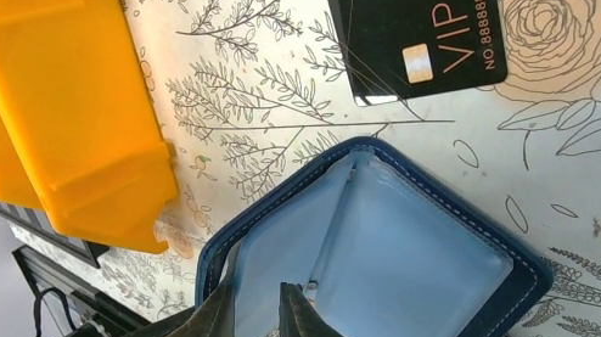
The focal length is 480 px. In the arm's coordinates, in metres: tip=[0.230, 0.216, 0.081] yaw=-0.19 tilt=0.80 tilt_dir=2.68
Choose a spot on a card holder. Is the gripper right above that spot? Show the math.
Card holder: at (402, 267)
Spot straight below the gripper: (364, 218)
Error right in the image ≈ 0.019 m
Error up in the image ≈ -0.014 m
Image right, in the arm's axes = (cos(yaw), sin(yaw)) = (cos(-0.19), sin(-0.19)) = (0.982, -0.189)
Image up, in the arm's axes = (-sin(yaw), cos(yaw)) = (0.189, 0.982)
Move = error right · image right + error up · image up = 0.019 · (0.982, -0.189) + (-0.014) · (0.189, 0.982) = (0.016, -0.017) m
Target = tip + move = (0.230, 0.216) + (0.016, -0.017) = (0.246, 0.199) m
Length of the move = √(0.016² + (-0.017)²) = 0.023 m
Lined up (within 0.02 m)? 0.023 ≥ 0.02, so no
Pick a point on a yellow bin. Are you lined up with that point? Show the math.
Yellow bin: at (34, 3)
Spot straight below the gripper: (364, 218)
Error right in the image ≈ -0.156 m
Error up in the image ≈ 0.058 m
Image right, in the arm's axes = (cos(yaw), sin(yaw)) = (cos(-0.19), sin(-0.19)) = (0.982, -0.189)
Image up, in the arm's axes = (-sin(yaw), cos(yaw)) = (0.189, 0.982)
Move = error right · image right + error up · image up = -0.156 · (0.982, -0.189) + 0.058 · (0.189, 0.982) = (-0.142, 0.086) m
Target = tip + move = (0.230, 0.216) + (-0.142, 0.086) = (0.088, 0.302) m
Length of the move = √((-0.142)² + 0.086²) = 0.166 m
Lined up (within 0.02 m)? 0.166 ≥ 0.02, so no
